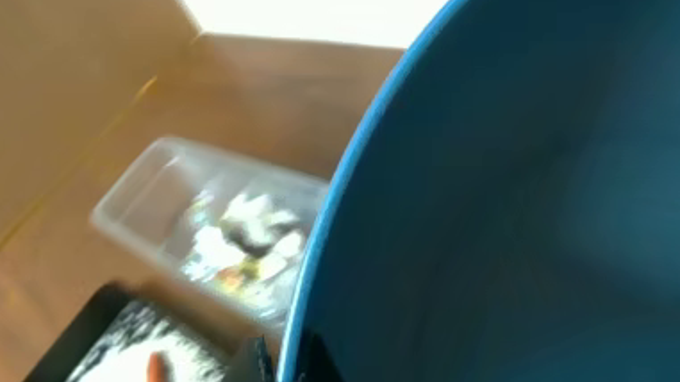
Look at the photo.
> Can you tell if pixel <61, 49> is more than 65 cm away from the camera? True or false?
True.
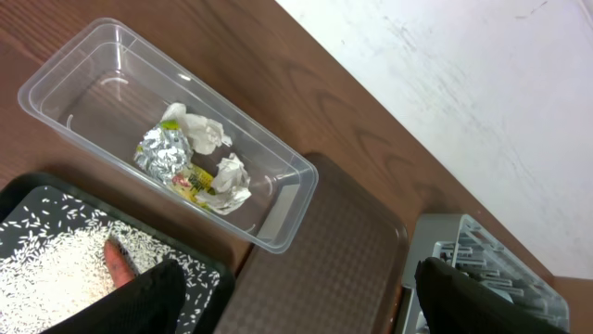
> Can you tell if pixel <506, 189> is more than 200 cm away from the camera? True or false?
False.
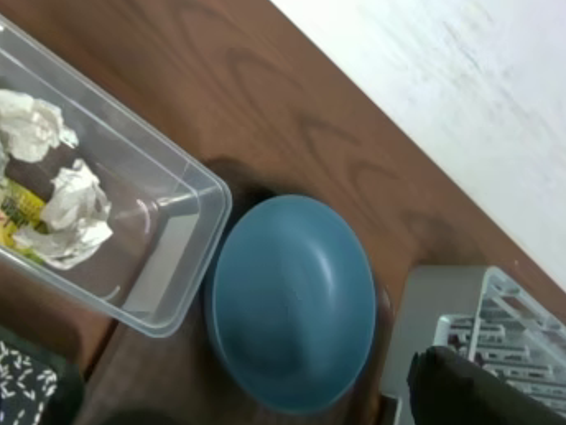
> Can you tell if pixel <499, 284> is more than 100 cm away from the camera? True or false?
False.
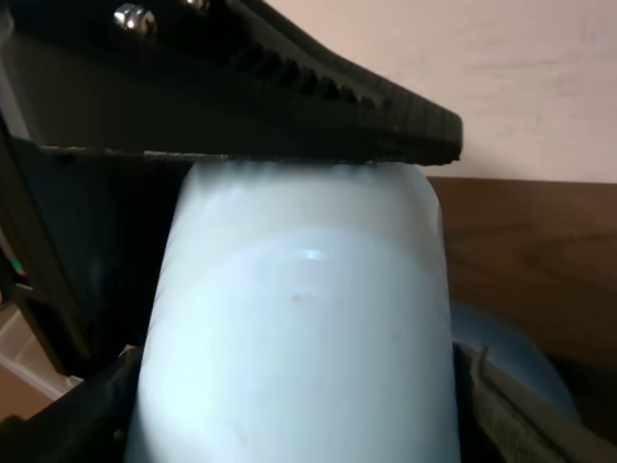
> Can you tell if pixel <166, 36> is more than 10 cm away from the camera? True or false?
False.
